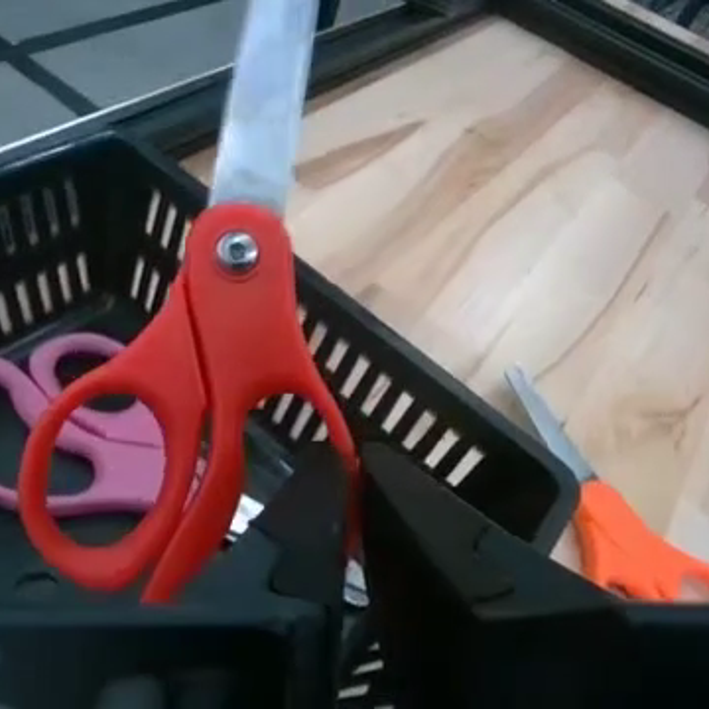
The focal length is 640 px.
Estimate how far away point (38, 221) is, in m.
0.176
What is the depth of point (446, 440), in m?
0.163
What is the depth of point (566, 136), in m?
0.369
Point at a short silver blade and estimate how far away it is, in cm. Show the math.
Position in the image: (258, 144)
Endpoints: (230, 97), (302, 108)
Span in the image = √((302 - 230)² + (108 - 97)²) = 73 px
Real span ≈ 1.2 cm
Distance = focal length · real span / span in the image = 640 · 1.2 / 73 = 10.5 cm
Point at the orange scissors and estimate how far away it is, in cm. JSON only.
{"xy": [639, 568], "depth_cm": 18.7}
